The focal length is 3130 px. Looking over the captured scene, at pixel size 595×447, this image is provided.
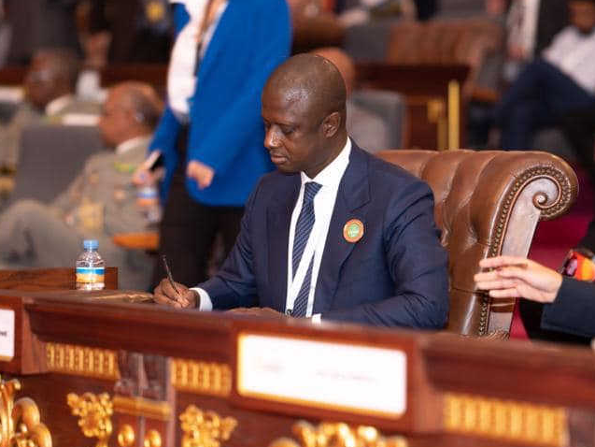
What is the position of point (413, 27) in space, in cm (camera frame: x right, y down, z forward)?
(76, -128, 2041)

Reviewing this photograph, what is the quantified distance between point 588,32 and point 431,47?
3.00 meters

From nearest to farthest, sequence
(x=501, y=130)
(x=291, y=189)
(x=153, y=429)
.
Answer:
(x=153, y=429)
(x=291, y=189)
(x=501, y=130)

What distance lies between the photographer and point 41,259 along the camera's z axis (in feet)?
40.0

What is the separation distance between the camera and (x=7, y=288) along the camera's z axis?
732cm

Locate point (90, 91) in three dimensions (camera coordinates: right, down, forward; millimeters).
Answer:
(-1221, -778, 18408)

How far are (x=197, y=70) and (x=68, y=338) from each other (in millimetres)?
3301

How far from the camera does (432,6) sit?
24037 millimetres

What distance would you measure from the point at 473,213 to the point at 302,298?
0.85 m

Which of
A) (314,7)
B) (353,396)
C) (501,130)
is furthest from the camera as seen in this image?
(314,7)

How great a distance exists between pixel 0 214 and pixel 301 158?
23.1ft

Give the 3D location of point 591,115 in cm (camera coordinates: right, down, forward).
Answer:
(144, -53, 1527)

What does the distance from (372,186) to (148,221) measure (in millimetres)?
5227

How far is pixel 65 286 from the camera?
25.1ft

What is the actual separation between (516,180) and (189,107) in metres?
2.26

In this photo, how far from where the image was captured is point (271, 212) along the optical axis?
712 cm

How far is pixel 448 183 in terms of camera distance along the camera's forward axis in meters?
7.80

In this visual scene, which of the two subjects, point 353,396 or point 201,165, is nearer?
point 353,396

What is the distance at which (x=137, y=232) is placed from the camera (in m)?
12.2

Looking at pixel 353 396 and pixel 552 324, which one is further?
pixel 552 324

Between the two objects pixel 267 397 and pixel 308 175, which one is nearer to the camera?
pixel 267 397

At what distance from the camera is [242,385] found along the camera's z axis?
5412mm

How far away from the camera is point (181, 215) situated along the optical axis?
948 cm
